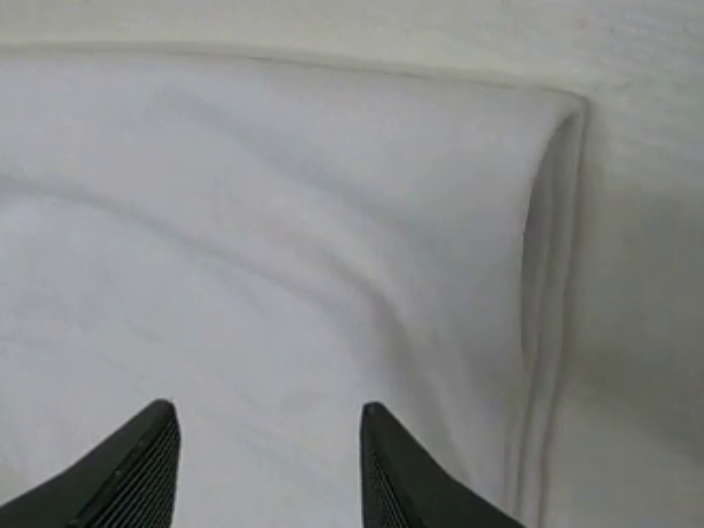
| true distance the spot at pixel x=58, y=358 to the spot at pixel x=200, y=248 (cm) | 11 |
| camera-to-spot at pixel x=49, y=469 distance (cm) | 37 |
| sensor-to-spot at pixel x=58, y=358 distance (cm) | 32 |
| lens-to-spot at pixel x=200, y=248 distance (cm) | 24 |
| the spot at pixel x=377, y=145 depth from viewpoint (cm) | 19 |
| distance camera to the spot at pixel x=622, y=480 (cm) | 19 |
